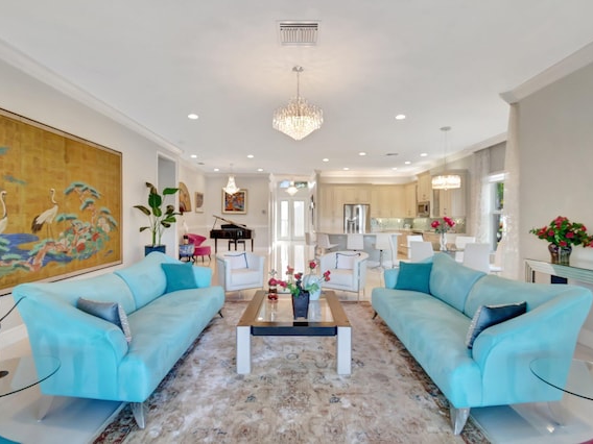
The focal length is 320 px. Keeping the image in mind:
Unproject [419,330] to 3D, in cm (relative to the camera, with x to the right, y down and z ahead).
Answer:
(98, 87, 252)

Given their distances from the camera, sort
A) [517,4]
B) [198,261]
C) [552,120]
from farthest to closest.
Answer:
[198,261]
[552,120]
[517,4]

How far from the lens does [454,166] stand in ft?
26.4

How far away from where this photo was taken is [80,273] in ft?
13.7

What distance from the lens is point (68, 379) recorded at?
1970 millimetres

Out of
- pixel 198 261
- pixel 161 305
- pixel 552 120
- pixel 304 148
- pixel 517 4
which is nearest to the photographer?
pixel 517 4

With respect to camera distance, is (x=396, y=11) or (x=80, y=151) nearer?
(x=396, y=11)

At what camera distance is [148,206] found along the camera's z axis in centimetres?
608

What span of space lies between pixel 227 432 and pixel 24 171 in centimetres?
334

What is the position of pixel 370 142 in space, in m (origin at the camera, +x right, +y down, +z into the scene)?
(1.55, -1.68, 6.65)

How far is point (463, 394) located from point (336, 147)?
19.3ft

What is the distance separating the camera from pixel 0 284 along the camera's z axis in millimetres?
3060

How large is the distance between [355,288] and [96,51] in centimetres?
431

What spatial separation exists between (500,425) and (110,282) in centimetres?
317

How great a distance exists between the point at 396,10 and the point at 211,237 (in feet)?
29.4

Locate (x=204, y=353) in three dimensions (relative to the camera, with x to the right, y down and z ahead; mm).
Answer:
(-888, 1272, 3037)

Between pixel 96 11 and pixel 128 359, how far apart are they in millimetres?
2610

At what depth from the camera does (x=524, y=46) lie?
2.99 m

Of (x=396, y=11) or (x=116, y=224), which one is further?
(x=116, y=224)

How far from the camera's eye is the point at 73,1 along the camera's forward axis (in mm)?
2358

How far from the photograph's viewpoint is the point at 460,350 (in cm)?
210

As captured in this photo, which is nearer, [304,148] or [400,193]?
[304,148]

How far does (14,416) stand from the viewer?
2.05 metres
